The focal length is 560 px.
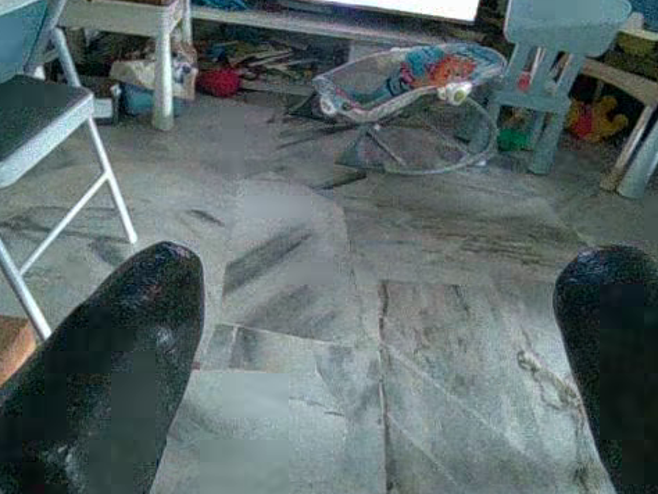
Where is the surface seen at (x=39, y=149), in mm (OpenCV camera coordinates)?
(-491, -166, 959)

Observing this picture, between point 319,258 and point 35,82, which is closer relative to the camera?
point 35,82

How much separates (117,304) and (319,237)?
56.31 inches

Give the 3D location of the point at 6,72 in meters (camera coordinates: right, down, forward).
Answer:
(-0.602, -0.325, 1.055)

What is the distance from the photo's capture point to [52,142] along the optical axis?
0.999 m

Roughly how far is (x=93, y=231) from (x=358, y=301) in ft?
2.232

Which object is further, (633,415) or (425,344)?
(425,344)

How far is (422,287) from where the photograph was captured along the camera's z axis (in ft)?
4.564

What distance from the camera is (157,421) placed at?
81 mm

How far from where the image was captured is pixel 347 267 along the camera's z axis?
4.656 ft

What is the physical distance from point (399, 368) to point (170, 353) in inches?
43.66

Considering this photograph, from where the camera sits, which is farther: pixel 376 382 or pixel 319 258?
pixel 319 258

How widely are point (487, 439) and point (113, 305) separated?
1074mm

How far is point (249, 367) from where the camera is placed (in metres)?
1.103

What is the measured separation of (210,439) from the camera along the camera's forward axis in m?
0.961

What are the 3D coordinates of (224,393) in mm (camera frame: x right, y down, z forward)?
(-195, 273, 1044)

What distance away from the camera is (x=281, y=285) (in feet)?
4.351

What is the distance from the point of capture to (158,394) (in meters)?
0.080

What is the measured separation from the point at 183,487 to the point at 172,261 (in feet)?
2.961

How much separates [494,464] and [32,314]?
86.1cm

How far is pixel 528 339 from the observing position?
128.8 cm

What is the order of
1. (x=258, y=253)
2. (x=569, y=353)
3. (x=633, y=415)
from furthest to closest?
(x=258, y=253), (x=569, y=353), (x=633, y=415)

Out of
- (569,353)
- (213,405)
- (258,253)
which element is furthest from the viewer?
(258,253)
